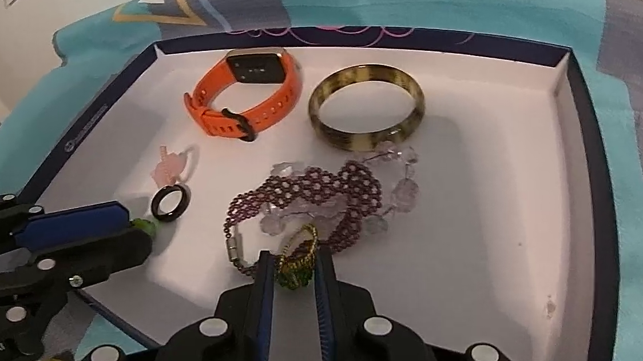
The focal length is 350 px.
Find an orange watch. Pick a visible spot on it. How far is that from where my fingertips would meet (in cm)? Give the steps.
Where the fingertips would meet: at (293, 271), depth: about 12.9 cm
Orange watch: at (252, 64), depth: about 21.2 cm
Forward = object depth - fingertip depth = 21.2 - 12.9 = 8.3 cm
Right of the fingertips: about -2.5 cm
Down from the fingertips: about -10.6 cm
Straight-line distance = sqrt(forward^2 + right^2 + down^2) = sqrt(8.3^2 + (-2.5)^2 + (-10.6)^2) = 13.7 cm
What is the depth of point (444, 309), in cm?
11.0
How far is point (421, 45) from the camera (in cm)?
17.5
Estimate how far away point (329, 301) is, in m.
0.091
